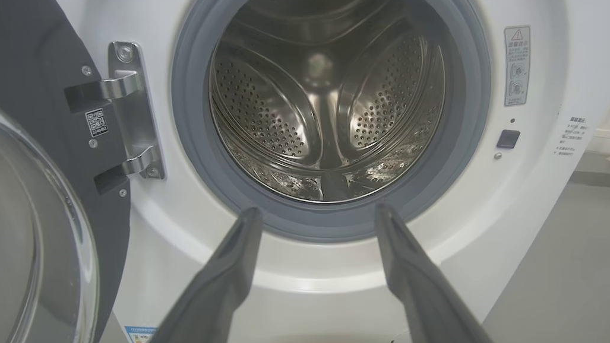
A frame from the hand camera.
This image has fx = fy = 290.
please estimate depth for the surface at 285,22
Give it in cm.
59.6cm
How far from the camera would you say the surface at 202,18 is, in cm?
26.7cm
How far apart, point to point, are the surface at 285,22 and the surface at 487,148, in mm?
457mm
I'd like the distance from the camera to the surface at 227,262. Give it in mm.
81mm
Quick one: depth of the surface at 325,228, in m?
0.389m
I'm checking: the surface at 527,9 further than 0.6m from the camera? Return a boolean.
False
